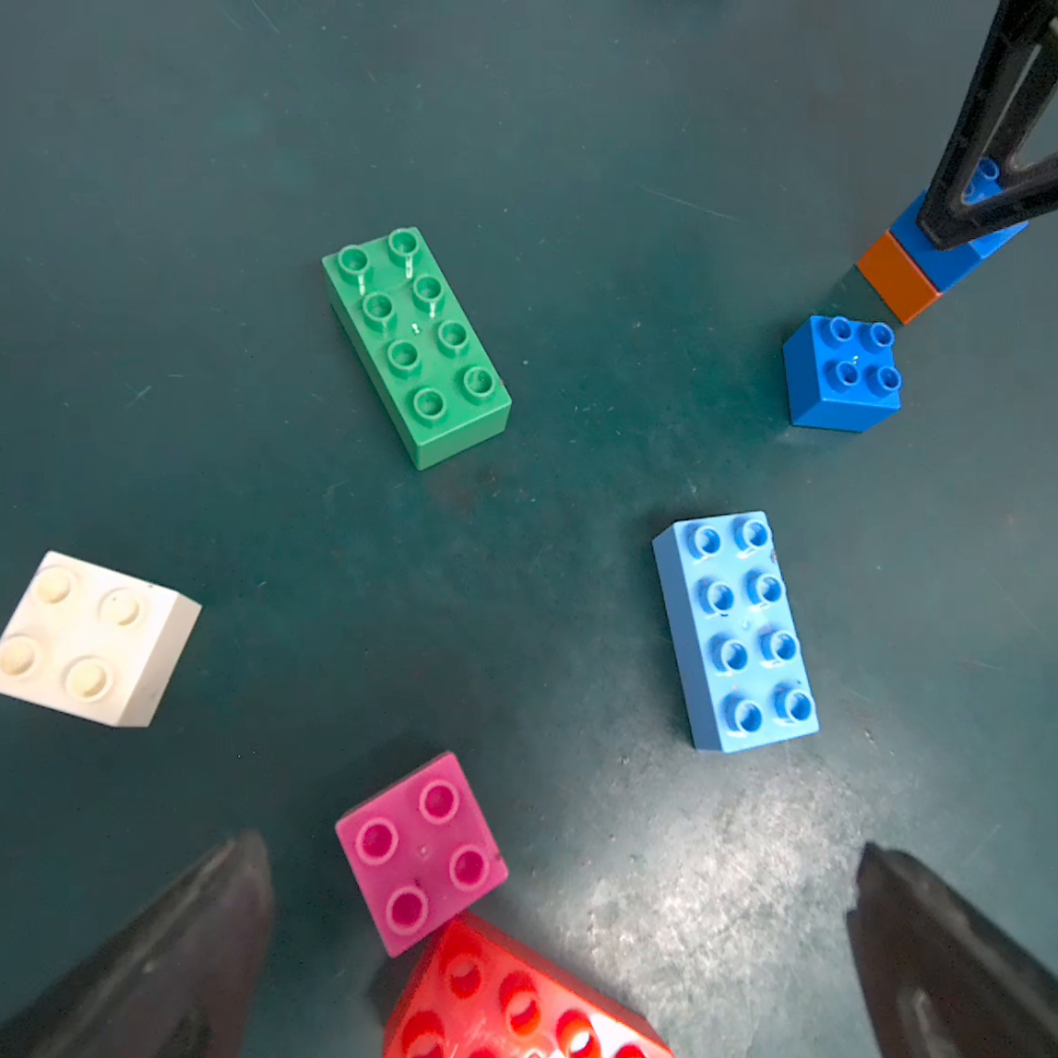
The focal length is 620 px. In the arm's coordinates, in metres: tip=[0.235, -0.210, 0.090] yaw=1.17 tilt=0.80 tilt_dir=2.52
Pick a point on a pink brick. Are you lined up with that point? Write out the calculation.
Pink brick: at (422, 854)
Where the gripper would land if lowered straight down: (503, 829)
Gap right in the picture ≈ -0.022 m
Gap up in the picture ≈ -0.003 m
Picture right, in the arm's axes = (cos(yaw), sin(yaw)) = (cos(1.17), sin(1.17)) = (0.390, 0.921)
Picture up, in the arm's axes = (-sin(yaw), cos(yaw)) = (-0.921, 0.390)
Move = gap right · picture right + gap up · picture up = -0.022 · (0.390, 0.921) + (-0.003) · (-0.921, 0.390) = (-0.006, -0.021) m
Target = tip + move = (0.235, -0.210) + (-0.006, -0.021) = (0.229, -0.231) m
Length of the move = √((-0.006)² + (-0.021)²) = 0.022 m
Lined up (within 0.02 m)? 0.022 ≥ 0.02, so no
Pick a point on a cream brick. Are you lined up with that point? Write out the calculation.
Cream brick: at (88, 635)
Where the gripper would land if lowered straight down: (503, 829)
Gap right in the picture ≈ -0.101 m
Gap up in the picture ≈ 0.044 m
Picture right, in the arm's axes = (cos(yaw), sin(yaw)) = (cos(1.17), sin(1.17)) = (0.390, 0.921)
Picture up, in the arm's axes = (-sin(yaw), cos(yaw)) = (-0.921, 0.390)
Move = gap right · picture right + gap up · picture up = -0.101 · (0.390, 0.921) + 0.044 · (-0.921, 0.390) = (-0.080, -0.076) m
Target = tip + move = (0.235, -0.210) + (-0.080, -0.076) = (0.155, -0.286) m
Length of the move = √((-0.080)² + (-0.076)²) = 0.110 m
Lined up (within 0.02 m)? 0.110 ≥ 0.02, so no
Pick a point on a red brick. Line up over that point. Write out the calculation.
Red brick: at (520, 1024)
Where the gripper would land if lowered straight down: (503, 829)
Gap right in the picture ≈ 0.002 m
Gap up in the picture ≈ -0.036 m
Picture right, in the arm's axes = (cos(yaw), sin(yaw)) = (cos(1.17), sin(1.17)) = (0.390, 0.921)
Picture up, in the arm's axes = (-sin(yaw), cos(yaw)) = (-0.921, 0.390)
Move = gap right · picture right + gap up · picture up = 0.002 · (0.390, 0.921) + (-0.036) · (-0.921, 0.390) = (0.034, -0.012) m
Target = tip + move = (0.235, -0.210) + (0.034, -0.012) = (0.269, -0.222) m
Length of the move = √(0.034² + (-0.012)²) = 0.036 m
Lined up before moving (within 0.02 m)? 0.036 ≥ 0.02, so no
